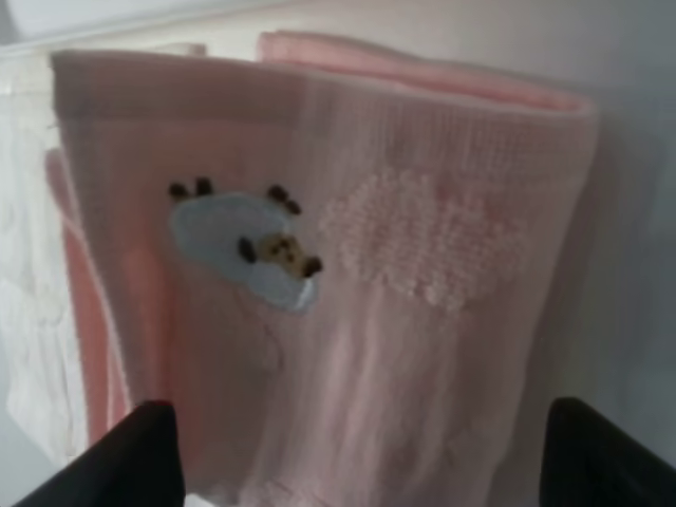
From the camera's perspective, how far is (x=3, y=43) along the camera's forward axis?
14.21 inches

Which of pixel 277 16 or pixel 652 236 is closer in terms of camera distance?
pixel 652 236

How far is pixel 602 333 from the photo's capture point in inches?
5.95

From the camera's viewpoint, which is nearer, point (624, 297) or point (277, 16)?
point (624, 297)

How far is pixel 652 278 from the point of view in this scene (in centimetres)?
14.1

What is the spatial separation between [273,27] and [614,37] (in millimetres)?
111

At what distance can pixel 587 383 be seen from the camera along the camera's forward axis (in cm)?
15.6

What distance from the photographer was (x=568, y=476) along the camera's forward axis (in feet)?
0.348

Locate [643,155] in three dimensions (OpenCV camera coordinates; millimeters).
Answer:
(64, -21, 136)

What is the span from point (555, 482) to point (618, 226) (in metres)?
0.060

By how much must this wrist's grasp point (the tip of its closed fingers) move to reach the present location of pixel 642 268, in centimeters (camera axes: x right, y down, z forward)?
(6.3, -2.7, 2.1)

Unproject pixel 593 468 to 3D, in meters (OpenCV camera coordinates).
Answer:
(0.038, 0.032, 0.097)

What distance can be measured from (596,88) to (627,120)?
0.033 feet

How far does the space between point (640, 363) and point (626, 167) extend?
4.4 centimetres

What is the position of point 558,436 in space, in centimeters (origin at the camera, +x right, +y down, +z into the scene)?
(3.7, 3.1, 11.1)

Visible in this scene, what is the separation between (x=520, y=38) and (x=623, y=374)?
81mm

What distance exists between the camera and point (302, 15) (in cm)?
19.9

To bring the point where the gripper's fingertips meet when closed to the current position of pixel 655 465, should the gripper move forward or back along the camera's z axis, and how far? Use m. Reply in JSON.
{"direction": "back", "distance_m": 0.029}

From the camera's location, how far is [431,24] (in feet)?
0.547

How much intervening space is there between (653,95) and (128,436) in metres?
0.119

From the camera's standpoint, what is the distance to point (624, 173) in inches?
5.50

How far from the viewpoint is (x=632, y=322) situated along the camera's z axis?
0.478 feet

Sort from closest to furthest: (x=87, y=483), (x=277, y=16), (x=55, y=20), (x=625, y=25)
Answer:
(x=87, y=483) → (x=625, y=25) → (x=277, y=16) → (x=55, y=20)

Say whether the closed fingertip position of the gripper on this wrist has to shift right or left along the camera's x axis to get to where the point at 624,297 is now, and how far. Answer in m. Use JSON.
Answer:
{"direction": "right", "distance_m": 0.061}

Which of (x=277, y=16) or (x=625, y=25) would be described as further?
(x=277, y=16)

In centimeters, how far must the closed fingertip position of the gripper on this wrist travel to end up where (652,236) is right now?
7.5

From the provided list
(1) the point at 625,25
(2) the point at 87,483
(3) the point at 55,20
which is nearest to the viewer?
(2) the point at 87,483
